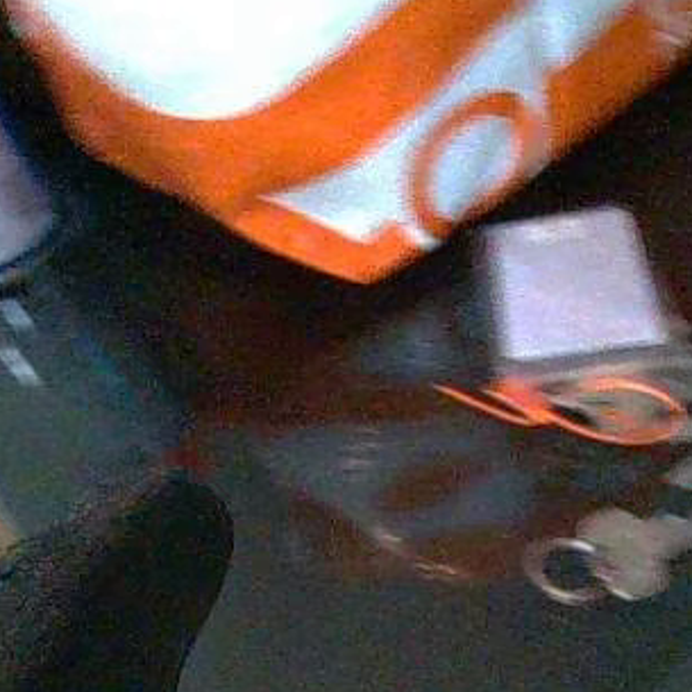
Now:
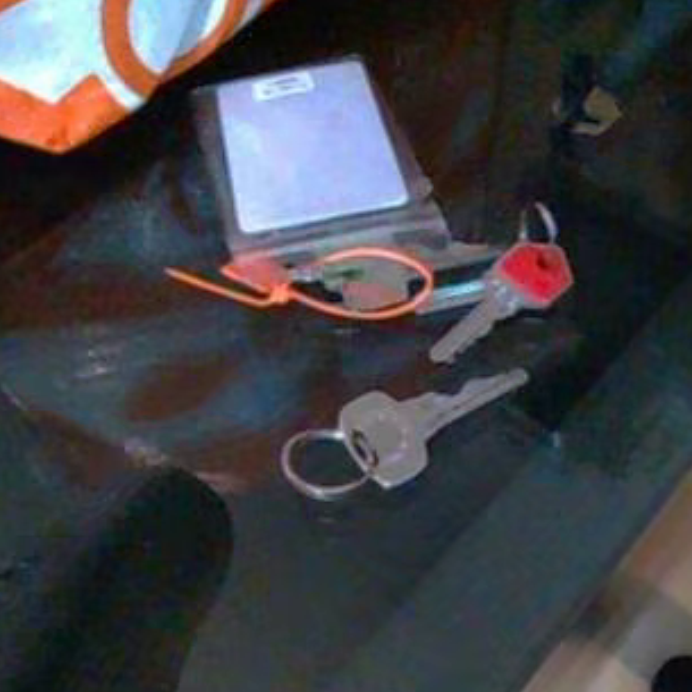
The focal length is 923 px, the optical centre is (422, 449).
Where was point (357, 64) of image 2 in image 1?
[625, 217]
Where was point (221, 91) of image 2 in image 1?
[499, 235]
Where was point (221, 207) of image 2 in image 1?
[490, 334]
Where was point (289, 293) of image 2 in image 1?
[546, 415]
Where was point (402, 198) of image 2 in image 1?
[658, 337]
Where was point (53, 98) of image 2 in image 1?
[362, 239]
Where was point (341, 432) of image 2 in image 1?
[587, 544]
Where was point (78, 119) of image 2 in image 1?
[380, 255]
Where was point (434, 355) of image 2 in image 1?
[676, 480]
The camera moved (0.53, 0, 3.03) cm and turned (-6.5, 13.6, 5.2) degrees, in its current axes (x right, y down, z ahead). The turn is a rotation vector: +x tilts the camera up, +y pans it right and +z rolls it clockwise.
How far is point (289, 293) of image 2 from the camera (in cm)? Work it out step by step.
Match in image 1: (546, 415)
Lens distortion: small
Without the rotation = (546, 415) rotated by (6.5, -13.6, -5.2) degrees = (318, 308)
Disparity in x = 318 - 289 = 29 px
Pixels from centre = 318 - 422 = -104 px
Depth = (focal length * move right - pixels from centre * move ahead) / disparity = (923 * 0.53 - (-104) * 3.03) / 29 = (489.19 - (-315.12)) / 29 = 804.31 / 29 = 27.7 cm
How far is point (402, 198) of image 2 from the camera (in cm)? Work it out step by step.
Match in image 1: (658, 337)
Lens distortion: small
Without the rotation = (658, 337) rotated by (6.5, -13.6, -5.2) degrees = (421, 223)
Disparity in y = 223 - 198 = 25 px
Pixels from centre = 223 - 449 = -226 px
Depth = (focal length * move down - pixels from centre * move ahead) / disparity = (923 * 0 - (-226) * 3.03) / 25 = (0 - (-684.78)) / 25 = 684.78 / 25 = 27.4 cm
